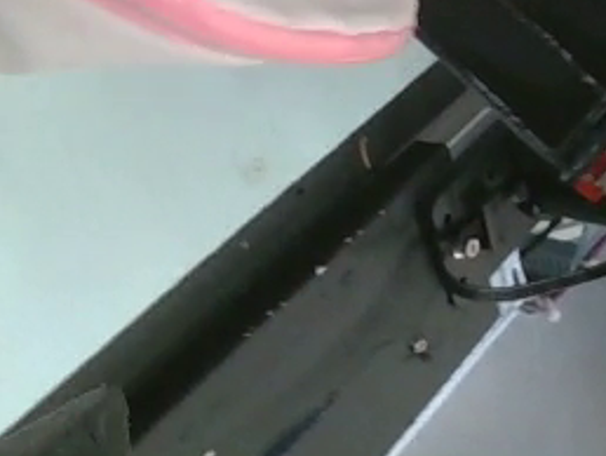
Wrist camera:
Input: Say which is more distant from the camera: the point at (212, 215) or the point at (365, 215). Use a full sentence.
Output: Between the point at (212, 215) and the point at (365, 215), the object deeper in the scene is the point at (365, 215).
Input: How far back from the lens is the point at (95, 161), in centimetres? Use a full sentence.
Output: The point at (95, 161) sits 31.3cm from the camera.
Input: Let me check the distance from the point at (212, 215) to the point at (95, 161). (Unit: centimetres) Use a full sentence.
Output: The segment joining the point at (212, 215) and the point at (95, 161) has a length of 5.6cm.
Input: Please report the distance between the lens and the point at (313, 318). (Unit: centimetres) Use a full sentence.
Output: From the lens, the point at (313, 318) is about 40.0cm away.
